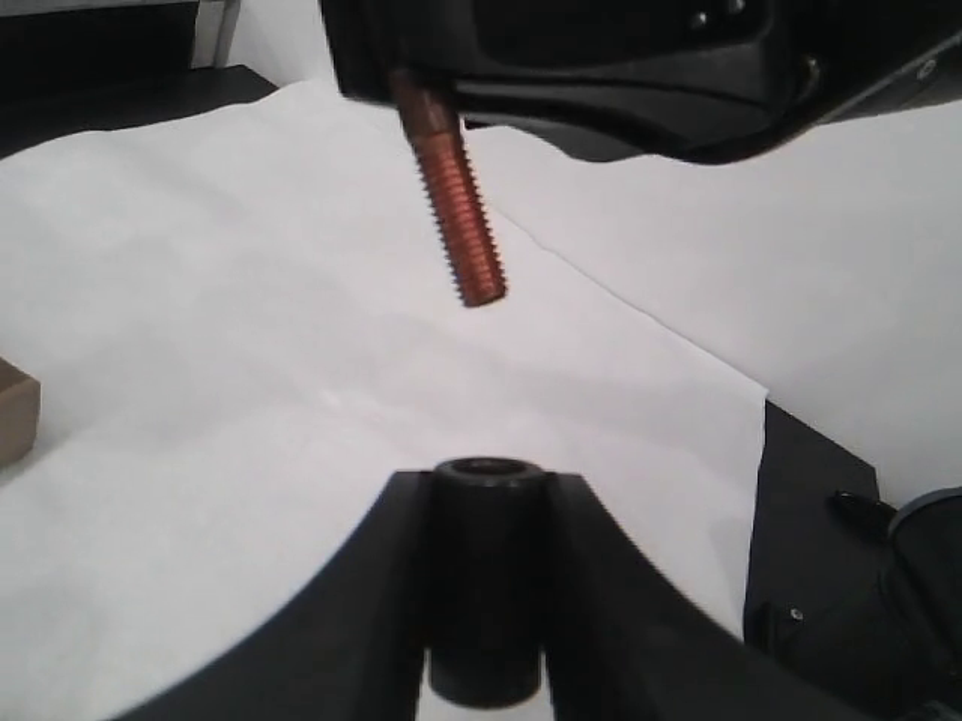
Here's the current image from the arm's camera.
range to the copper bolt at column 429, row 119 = 116 mm.
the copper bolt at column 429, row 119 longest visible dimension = 37 mm.
